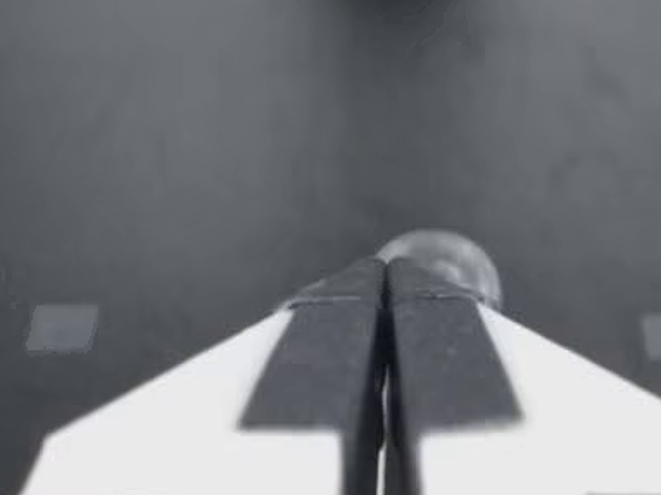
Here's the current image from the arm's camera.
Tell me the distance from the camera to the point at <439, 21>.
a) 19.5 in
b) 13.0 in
a
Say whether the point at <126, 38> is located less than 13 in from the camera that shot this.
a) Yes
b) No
b
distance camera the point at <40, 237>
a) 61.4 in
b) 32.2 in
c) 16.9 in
c
